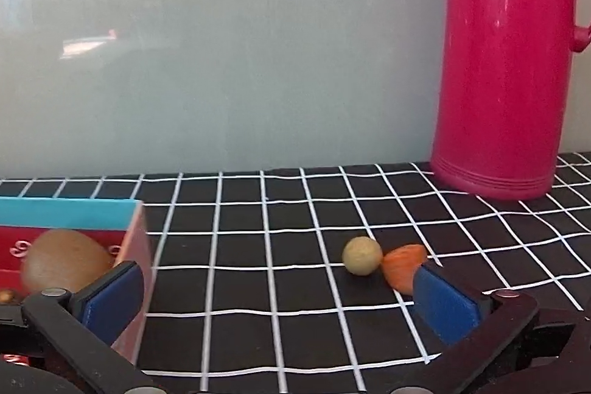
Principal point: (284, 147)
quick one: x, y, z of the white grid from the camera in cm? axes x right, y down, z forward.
(-1.5, 8.3, 28.5)
